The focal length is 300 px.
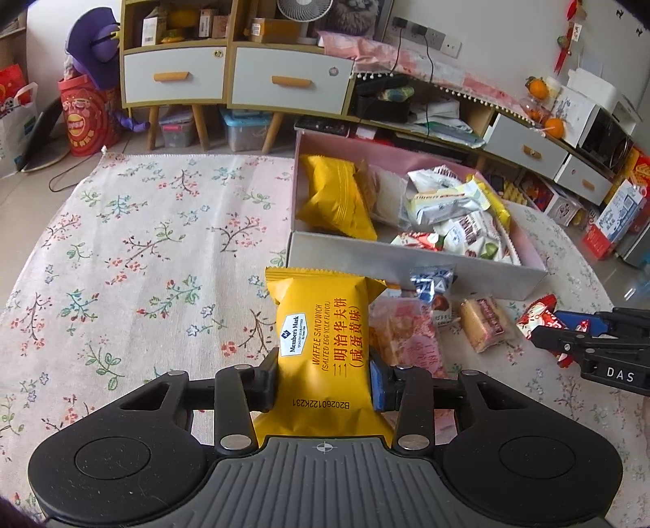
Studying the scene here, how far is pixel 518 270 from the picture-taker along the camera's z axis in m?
0.234

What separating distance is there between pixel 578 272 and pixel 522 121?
875 millimetres

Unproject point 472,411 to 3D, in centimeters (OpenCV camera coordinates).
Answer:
(3.9, 3.5, 7.0)

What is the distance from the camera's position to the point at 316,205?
246mm

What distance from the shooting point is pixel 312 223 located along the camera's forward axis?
25.0cm

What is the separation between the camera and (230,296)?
0.714 ft

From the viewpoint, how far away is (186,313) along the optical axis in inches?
7.87

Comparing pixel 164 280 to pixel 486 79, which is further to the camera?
pixel 486 79

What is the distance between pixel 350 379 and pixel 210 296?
0.462ft

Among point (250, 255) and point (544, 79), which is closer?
point (250, 255)

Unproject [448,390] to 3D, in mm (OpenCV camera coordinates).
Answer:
(40, 36, 89)

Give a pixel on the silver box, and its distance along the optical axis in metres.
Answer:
[406, 260], 0.224 metres

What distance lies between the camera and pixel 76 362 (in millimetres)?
152

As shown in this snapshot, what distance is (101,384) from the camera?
0.149 m

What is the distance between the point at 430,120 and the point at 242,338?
102.4 cm

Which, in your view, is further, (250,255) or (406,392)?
(250,255)

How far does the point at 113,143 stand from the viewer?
89.6 centimetres

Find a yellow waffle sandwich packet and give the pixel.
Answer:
(321, 325)

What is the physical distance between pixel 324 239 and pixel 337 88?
33.21 inches
